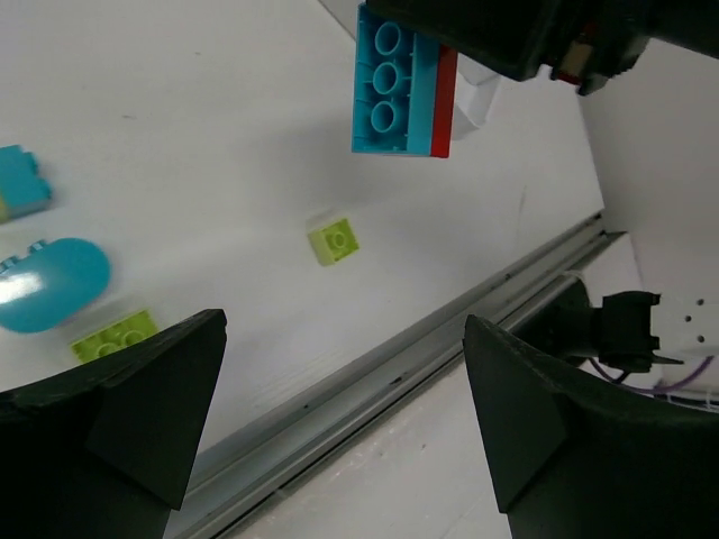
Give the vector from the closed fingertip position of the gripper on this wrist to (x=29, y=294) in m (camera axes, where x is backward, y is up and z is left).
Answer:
(-0.087, 0.005, 0.173)

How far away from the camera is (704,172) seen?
643mm

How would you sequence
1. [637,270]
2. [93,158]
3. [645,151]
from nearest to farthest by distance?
[93,158], [645,151], [637,270]

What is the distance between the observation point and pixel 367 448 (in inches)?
15.59

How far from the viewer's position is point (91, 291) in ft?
0.83

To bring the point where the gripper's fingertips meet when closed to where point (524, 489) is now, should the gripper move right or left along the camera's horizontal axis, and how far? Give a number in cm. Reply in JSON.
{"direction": "right", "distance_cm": 4.1}

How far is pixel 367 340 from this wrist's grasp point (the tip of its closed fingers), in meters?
0.27

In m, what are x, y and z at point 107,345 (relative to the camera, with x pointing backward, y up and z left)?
(-0.265, -0.043, 0.153)

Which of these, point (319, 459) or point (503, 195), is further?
point (503, 195)

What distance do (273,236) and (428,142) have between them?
19.5 centimetres

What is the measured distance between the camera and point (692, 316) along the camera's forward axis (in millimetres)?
427

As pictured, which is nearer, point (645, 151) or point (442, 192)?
point (442, 192)

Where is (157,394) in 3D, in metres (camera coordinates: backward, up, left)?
(-0.102, -0.028, 0.047)

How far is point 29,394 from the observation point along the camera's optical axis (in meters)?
0.08

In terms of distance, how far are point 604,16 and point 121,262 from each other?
0.953 feet

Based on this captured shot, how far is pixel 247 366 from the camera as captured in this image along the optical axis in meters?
0.34

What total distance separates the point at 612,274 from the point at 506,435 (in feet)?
2.32

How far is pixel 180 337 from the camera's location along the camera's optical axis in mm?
115

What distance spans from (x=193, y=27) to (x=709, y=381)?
0.89 m

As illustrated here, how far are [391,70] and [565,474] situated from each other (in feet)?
0.54

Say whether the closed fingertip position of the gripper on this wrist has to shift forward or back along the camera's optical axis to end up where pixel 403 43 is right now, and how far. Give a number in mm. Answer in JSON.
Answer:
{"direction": "forward", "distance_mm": 32}

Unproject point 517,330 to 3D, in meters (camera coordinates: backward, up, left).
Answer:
(-0.540, -0.070, -0.193)

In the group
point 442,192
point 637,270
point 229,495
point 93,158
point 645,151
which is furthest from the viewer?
point 637,270

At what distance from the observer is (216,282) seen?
1.079 ft

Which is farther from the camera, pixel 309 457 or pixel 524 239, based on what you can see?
pixel 524 239

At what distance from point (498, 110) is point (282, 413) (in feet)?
1.49

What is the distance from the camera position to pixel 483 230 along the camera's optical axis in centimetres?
52.7
